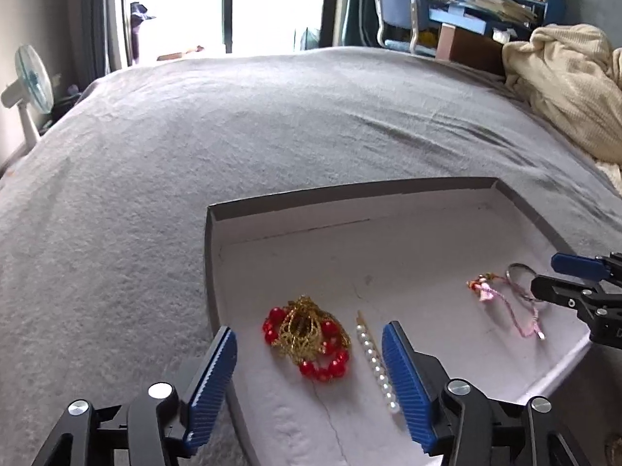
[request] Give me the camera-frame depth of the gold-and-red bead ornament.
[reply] 6.2 inches.
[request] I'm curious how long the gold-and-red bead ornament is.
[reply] 2.1 inches.
